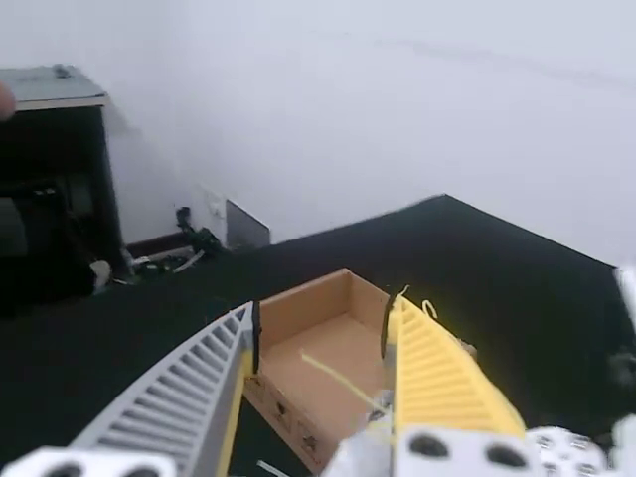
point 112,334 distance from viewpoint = 451 mm
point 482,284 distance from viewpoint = 577 mm
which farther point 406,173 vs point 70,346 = point 406,173
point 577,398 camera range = 416 mm
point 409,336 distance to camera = 111 mm
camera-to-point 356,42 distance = 855 mm
